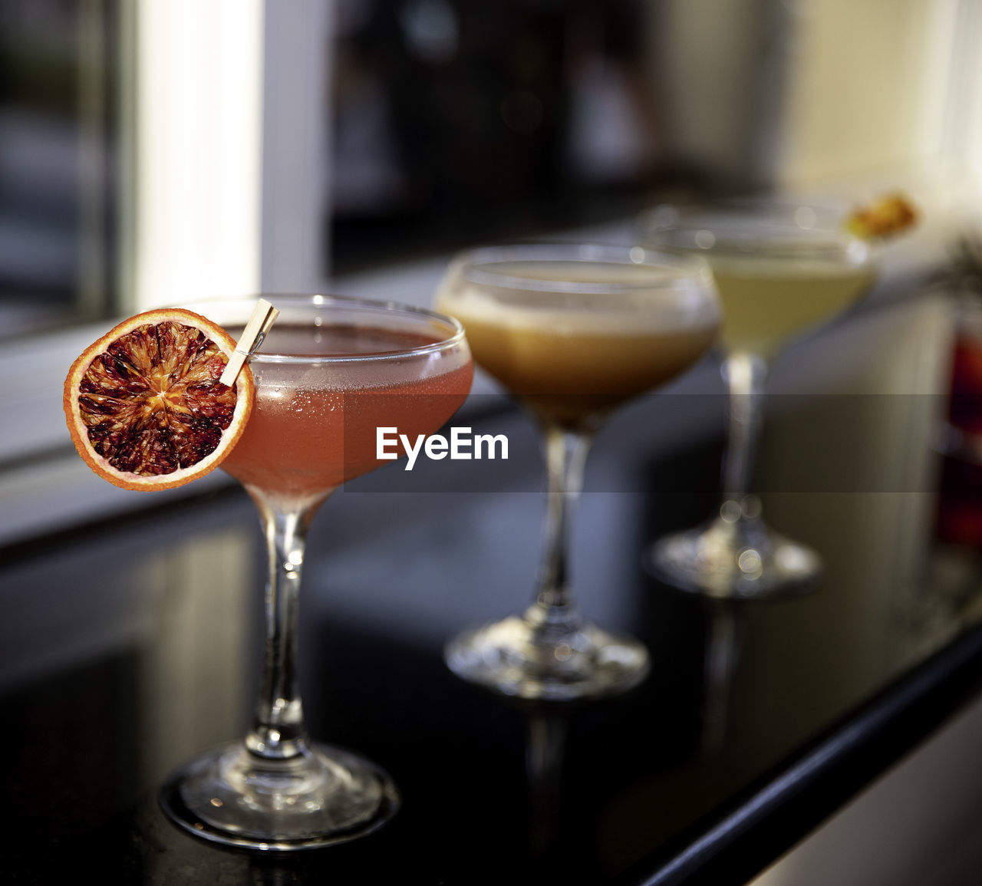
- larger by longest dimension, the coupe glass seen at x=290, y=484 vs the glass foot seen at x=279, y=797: The coupe glass.
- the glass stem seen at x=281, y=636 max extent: 2.9 in.
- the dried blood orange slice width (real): 2.0 in.
